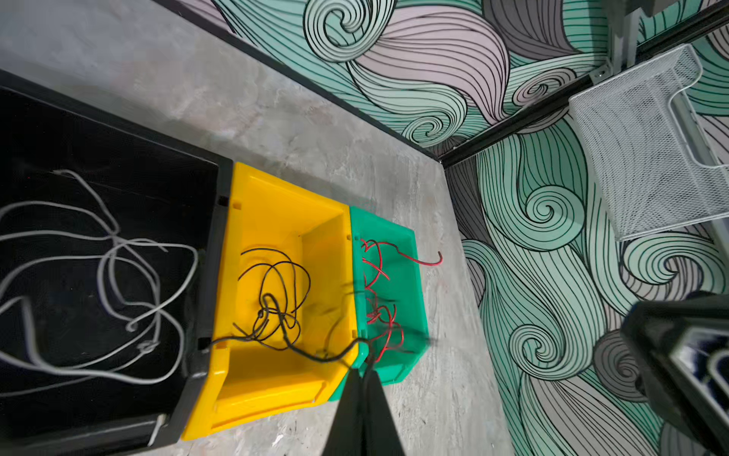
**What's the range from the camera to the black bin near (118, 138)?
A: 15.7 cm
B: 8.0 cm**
A

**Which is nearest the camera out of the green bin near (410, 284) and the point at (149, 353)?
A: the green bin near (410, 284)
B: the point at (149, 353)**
B

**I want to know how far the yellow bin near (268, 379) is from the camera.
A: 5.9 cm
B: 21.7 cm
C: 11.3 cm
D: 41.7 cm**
B

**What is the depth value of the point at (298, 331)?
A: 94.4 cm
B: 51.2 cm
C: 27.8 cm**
C

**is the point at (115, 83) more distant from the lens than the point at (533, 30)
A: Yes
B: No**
B

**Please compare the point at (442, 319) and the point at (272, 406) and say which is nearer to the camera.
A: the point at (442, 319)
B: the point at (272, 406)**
B

